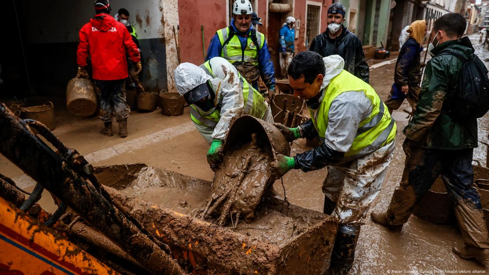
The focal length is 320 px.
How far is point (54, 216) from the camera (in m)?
1.25
